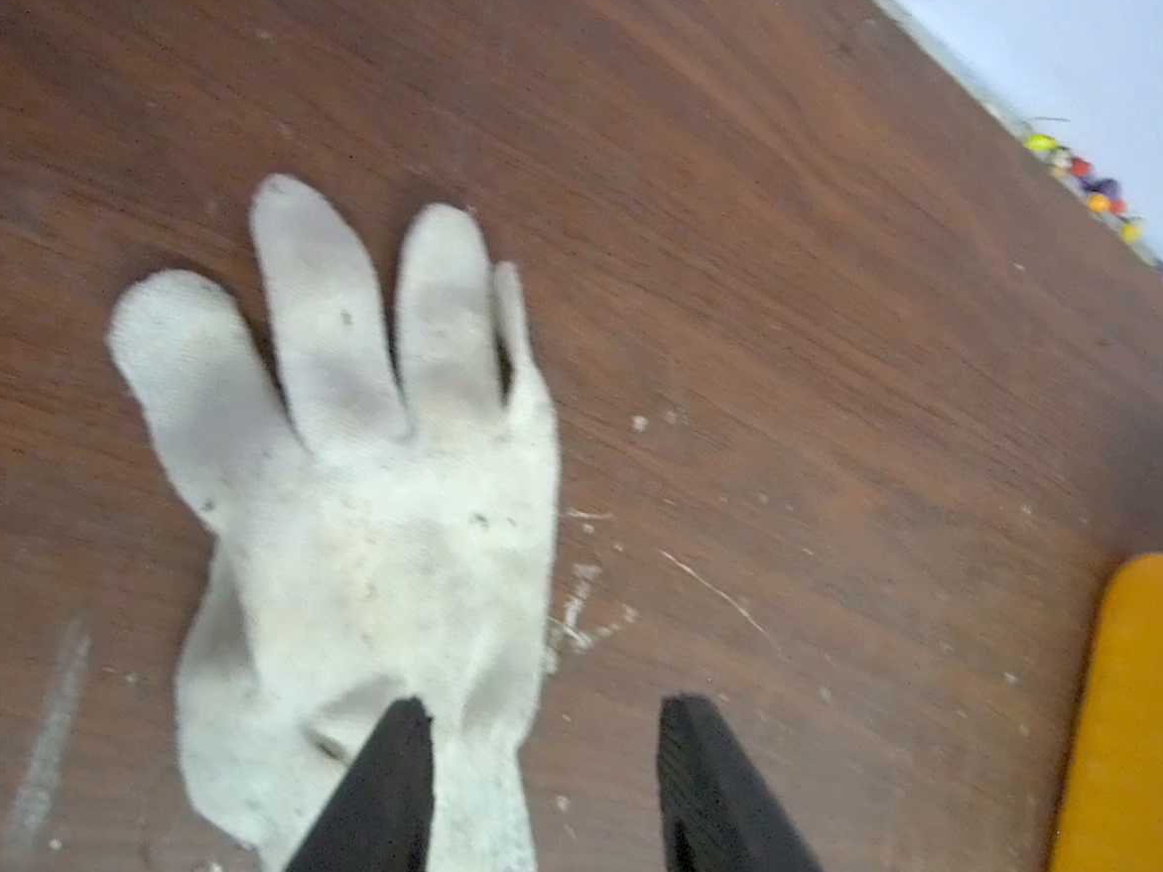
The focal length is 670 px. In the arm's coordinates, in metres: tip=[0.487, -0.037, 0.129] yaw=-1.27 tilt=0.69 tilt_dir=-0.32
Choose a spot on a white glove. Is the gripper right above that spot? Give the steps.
White glove: at (363, 532)
Spot straight below the gripper: (379, 575)
Error right in the image ≈ -0.006 m
Error up in the image ≈ 0.012 m
Image right, in the arm's axes = (cos(yaw), sin(yaw)) = (cos(-1.27), sin(-1.27)) = (0.296, -0.955)
Image up, in the arm's axes = (-sin(yaw), cos(yaw)) = (0.955, 0.296)
Move = error right * image right + error up * image up = -0.006 * (0.296, -0.955) + 0.012 * (0.955, 0.296) = (0.010, 0.009) m
Target = tip + move = (0.487, -0.037) + (0.010, 0.009) = (0.497, -0.028) m
Distance to move = sqrt(0.010^2 + 0.009^2) = 0.013 m
Lined up (within 0.02 m)? 0.013 < 0.02, so yes
